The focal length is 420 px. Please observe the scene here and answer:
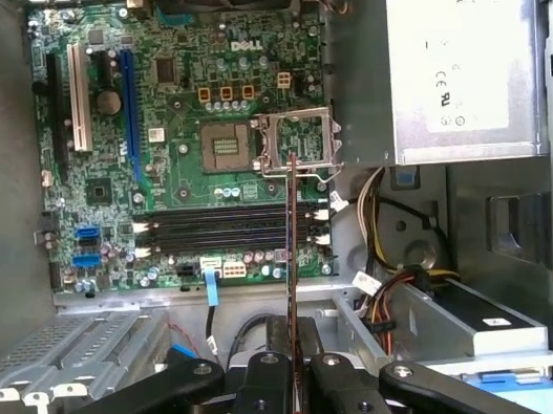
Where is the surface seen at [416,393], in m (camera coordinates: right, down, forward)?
(0.034, 0.045, 0.101)

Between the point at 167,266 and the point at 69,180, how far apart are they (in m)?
0.110

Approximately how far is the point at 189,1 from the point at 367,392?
0.266 m

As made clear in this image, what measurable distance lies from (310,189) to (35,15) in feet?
0.894

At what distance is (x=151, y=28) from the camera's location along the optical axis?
0.340 m

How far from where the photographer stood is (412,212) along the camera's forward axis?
37.0 cm

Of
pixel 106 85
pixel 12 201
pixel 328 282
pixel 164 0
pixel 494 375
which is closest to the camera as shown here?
pixel 494 375

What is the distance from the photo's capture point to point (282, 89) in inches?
13.74

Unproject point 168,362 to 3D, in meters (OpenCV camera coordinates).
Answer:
(-0.085, 0.121, 0.322)

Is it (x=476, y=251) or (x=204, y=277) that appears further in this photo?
(x=204, y=277)

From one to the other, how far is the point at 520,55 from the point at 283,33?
18.4cm

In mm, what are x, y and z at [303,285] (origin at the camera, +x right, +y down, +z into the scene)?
(24, 70, 371)

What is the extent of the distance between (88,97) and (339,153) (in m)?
0.213

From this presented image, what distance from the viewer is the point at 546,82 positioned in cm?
21.3

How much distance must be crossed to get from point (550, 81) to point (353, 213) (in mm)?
188

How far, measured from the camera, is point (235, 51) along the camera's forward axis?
1.133ft

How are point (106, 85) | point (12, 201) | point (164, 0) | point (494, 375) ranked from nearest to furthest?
point (494, 375)
point (164, 0)
point (12, 201)
point (106, 85)

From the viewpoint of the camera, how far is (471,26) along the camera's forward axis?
0.699 ft

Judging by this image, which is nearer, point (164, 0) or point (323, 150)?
point (164, 0)

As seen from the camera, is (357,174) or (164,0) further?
(357,174)

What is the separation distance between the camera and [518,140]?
0.718ft

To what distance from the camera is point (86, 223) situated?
34.9 centimetres

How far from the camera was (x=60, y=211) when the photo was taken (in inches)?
13.64
